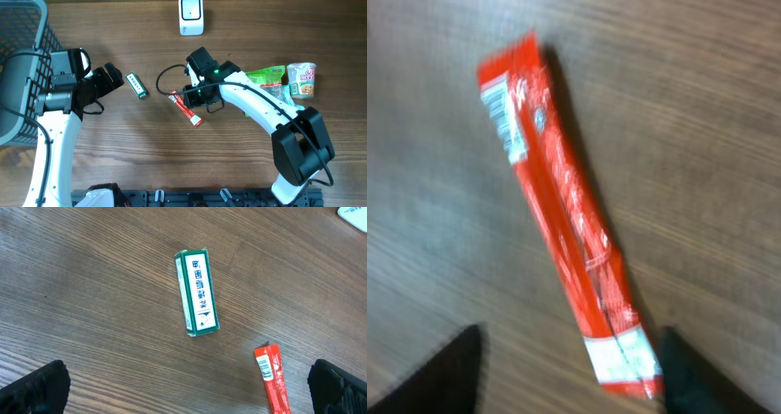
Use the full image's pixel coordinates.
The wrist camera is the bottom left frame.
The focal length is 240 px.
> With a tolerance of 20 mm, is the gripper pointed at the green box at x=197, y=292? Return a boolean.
False
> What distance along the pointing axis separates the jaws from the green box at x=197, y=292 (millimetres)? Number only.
170
